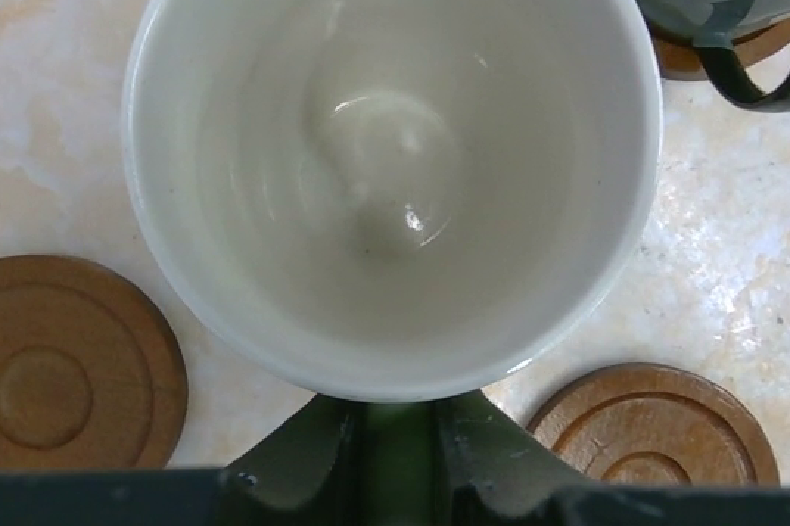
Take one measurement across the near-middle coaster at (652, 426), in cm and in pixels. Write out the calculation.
Real size ≈ 9.4 cm
Edge pixels: (529, 421), (758, 425)
Size in pixels = √((758 - 529)² + (425 - 421)²) = 229 px
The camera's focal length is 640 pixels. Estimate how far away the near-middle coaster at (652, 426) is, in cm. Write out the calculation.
Depth = focal length · real size / size in pixels = 640 · 9.4 / 229 = 26.3 cm
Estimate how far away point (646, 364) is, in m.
0.26
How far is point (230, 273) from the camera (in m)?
0.11
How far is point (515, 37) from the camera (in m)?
0.11
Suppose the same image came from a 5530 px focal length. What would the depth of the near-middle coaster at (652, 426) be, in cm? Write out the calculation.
Depth = focal length · real size / size in pixels = 5530 · 9.4 / 229 = 227.0 cm
